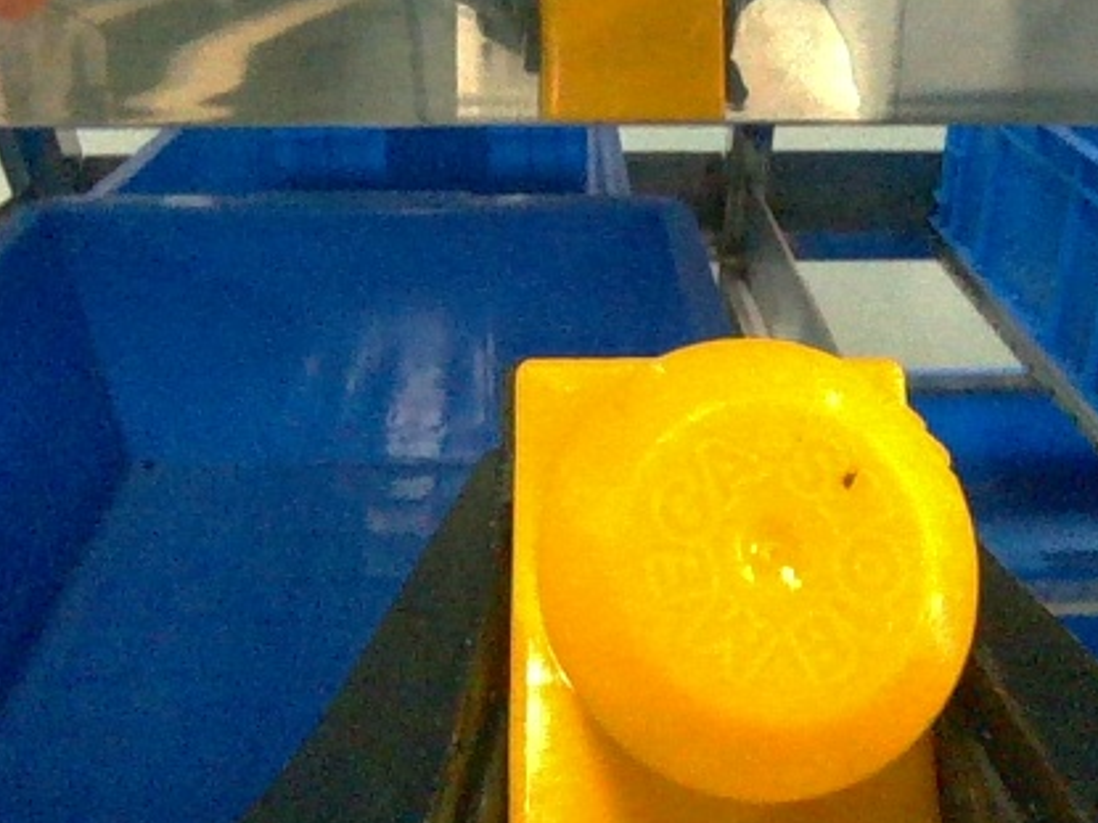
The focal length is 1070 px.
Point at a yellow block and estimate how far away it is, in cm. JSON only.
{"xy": [723, 493], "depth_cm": 6.9}
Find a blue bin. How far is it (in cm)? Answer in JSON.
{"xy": [51, 580], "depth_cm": 53.5}
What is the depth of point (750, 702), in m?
0.066
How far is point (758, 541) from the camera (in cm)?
6.8
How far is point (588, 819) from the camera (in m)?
0.069
